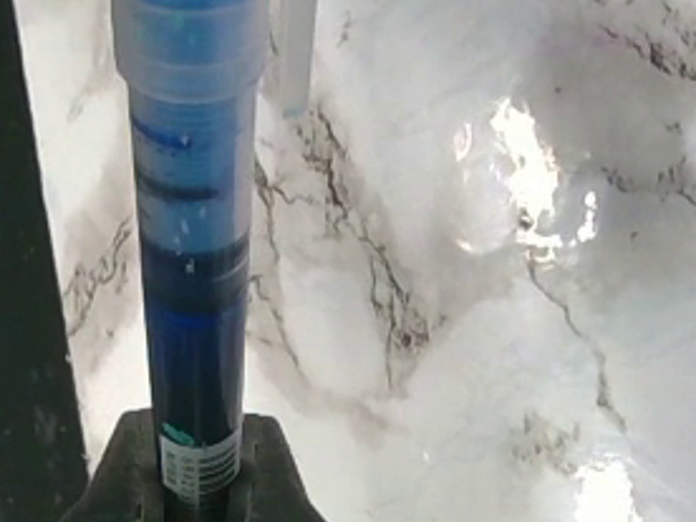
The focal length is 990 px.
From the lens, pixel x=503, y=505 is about 23.4 centimetres away.
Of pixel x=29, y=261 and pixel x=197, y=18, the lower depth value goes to pixel x=197, y=18.
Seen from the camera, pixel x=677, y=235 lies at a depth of 21.7 centimetres.
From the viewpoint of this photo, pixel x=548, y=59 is 22.9 centimetres away.
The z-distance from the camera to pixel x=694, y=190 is 21.5 centimetres.
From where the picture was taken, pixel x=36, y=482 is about 30.5 centimetres away.
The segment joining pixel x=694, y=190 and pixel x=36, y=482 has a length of 21.1 centimetres.
